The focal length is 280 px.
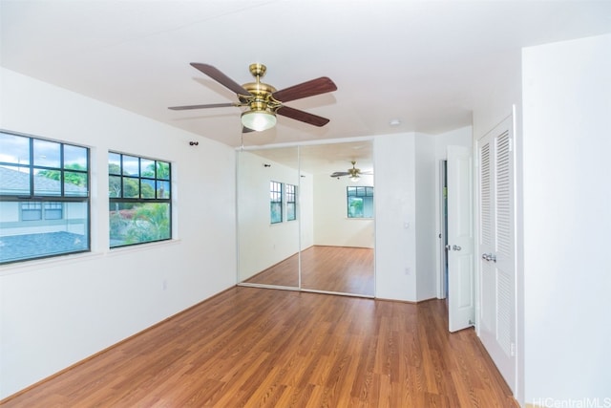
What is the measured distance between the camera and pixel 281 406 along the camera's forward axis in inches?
78.5

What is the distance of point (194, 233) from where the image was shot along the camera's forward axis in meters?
4.02

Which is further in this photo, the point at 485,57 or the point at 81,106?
the point at 81,106

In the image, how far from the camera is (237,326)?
3.34 m

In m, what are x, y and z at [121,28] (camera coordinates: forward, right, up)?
(1.61, -1.06, 1.01)

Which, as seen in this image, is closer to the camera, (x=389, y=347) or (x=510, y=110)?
(x=510, y=110)

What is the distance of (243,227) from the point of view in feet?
16.9

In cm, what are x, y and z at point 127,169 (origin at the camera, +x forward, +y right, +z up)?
(316, -201, 39)

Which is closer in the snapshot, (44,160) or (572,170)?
(572,170)

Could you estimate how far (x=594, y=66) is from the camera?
1766 millimetres

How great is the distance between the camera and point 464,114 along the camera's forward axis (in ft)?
10.6

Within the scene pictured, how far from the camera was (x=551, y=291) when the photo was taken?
1.84m

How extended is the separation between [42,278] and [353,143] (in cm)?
400

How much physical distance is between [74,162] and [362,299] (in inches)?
153

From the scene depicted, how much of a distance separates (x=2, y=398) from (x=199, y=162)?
2.98 metres

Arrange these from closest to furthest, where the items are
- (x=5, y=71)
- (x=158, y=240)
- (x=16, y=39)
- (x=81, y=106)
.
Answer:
(x=16, y=39) → (x=5, y=71) → (x=81, y=106) → (x=158, y=240)

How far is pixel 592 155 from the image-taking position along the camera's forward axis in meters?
1.76

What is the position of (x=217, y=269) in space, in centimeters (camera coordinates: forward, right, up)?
(452, -143, -107)

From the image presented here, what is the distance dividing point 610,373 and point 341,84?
2680 millimetres

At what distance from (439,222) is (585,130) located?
2.67m

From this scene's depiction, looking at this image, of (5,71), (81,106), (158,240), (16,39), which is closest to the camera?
(16,39)

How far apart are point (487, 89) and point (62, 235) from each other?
4019 millimetres

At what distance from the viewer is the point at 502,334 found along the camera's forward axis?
230 centimetres
